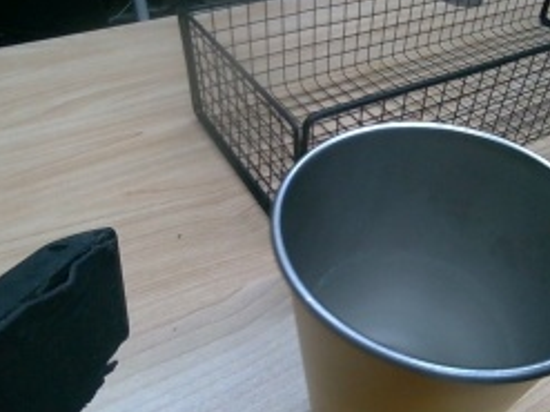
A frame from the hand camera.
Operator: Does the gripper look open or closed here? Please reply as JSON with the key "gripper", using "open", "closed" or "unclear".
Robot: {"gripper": "unclear"}
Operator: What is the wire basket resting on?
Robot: The wire basket is resting on a table with a light wood-grain surface.
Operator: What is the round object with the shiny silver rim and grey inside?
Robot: It is an empty metal cup with a yellowish outside.
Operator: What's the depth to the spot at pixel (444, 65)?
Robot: 40.4 cm
